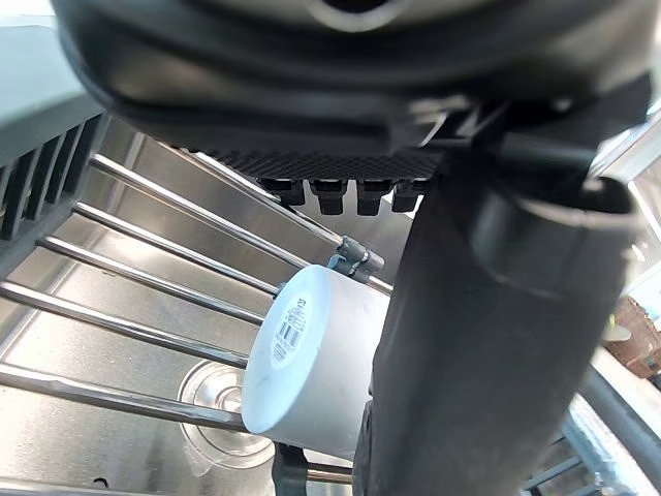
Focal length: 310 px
> Which is the more distant of the point at (486,137) and the point at (14,162)? Format: JSON
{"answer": "point at (14,162)"}
> i need the depth for the point at (203,143)
[meters] Roughly is fine. Format: JSON
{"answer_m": 0.06}
> The point at (620,82) is how far from the point at (574,379), in meters? Roughly is fine. Format: JSON
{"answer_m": 0.04}
> Estimate how far from the lens the point at (301,338) is. [meters] Roughly is fine. Format: JSON
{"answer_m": 0.12}
> Estimate depth: the point at (574,379). [meters] Roughly is fine. Format: JSON
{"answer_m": 0.05}
> What depth would a depth sensor at the camera report for the point at (508,71), in meters? Roughly is fine. Format: JSON
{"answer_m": 0.04}
> How far into the scene is the point at (620,82), counting from the camera, in meters? Roughly is fine. Format: JSON
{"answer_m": 0.04}
